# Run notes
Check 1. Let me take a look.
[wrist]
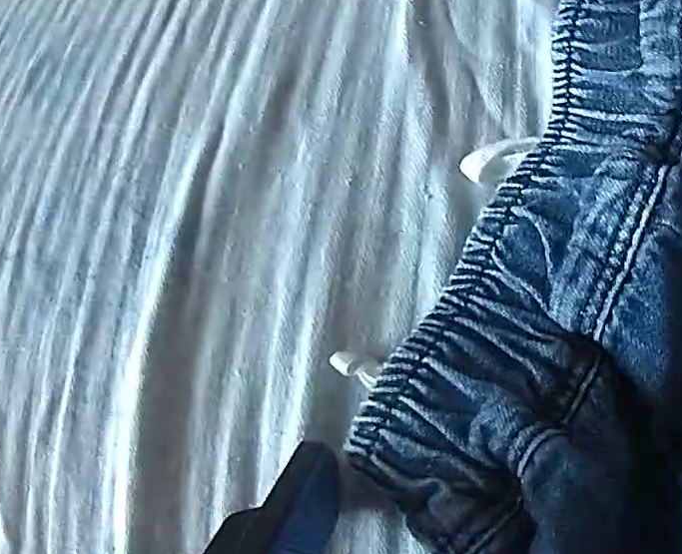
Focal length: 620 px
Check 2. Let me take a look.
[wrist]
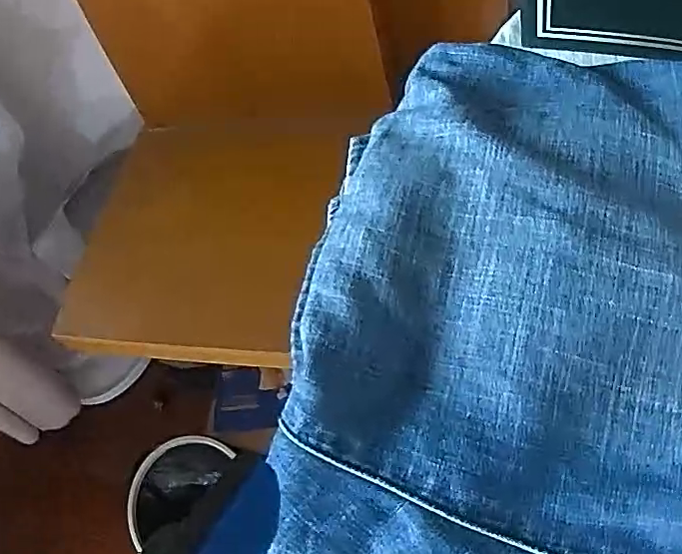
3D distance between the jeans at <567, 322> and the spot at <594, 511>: 2.4 inches
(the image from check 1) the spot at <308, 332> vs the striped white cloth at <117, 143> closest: the spot at <308, 332>
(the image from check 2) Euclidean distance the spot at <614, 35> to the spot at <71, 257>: 32.9 inches
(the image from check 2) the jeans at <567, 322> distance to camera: 7.4 inches
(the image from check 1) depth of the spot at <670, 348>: 3.9 inches
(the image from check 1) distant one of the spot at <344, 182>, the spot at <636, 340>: the spot at <344, 182>
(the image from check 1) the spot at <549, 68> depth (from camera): 5.9 inches
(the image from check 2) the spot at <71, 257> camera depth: 35.4 inches
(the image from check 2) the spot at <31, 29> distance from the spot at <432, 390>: 32.4 inches
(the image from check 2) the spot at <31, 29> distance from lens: 29.1 inches
